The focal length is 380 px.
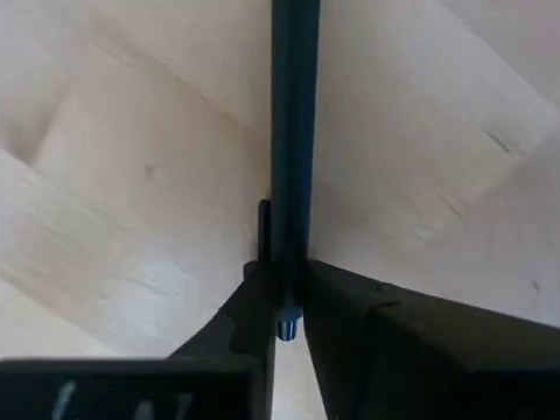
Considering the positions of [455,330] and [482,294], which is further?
[482,294]

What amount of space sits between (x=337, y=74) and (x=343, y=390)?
6.6 cm

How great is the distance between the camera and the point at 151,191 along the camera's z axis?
0.101m

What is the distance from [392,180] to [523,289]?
48mm

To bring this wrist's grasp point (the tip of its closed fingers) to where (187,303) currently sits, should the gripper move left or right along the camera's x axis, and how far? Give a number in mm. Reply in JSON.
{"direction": "left", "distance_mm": 33}

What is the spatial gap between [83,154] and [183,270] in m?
0.042

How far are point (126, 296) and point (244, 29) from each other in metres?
0.086

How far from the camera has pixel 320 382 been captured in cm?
9.2

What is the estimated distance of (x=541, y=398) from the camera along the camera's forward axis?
0.121 ft

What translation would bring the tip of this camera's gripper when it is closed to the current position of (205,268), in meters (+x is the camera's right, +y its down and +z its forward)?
(-0.026, -0.001, 0.000)

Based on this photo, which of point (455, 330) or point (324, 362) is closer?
point (455, 330)

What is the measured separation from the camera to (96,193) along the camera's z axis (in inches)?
4.04

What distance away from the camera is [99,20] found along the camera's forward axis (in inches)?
3.28

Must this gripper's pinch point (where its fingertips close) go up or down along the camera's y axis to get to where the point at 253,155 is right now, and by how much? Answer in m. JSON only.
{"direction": "up", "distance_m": 0.031}

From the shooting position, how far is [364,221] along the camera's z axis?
99mm

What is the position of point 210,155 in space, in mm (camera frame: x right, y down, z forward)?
(-18, -14, 95)

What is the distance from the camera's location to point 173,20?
82 millimetres

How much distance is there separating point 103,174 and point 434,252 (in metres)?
0.090

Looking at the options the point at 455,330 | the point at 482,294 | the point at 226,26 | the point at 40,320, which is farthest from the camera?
the point at 40,320

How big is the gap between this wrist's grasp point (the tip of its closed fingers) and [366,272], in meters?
0.020

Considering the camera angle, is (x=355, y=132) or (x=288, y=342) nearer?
(x=355, y=132)

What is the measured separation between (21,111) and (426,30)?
99 millimetres

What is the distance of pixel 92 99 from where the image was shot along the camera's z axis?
91mm

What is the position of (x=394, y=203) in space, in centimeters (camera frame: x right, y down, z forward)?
(2.8, -0.2, 9.6)

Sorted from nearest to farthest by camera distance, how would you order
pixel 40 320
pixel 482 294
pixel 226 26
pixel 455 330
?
pixel 455 330, pixel 226 26, pixel 482 294, pixel 40 320

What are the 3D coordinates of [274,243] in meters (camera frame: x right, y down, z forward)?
(-0.002, 0.009, 0.100)

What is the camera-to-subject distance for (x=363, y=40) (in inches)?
3.18
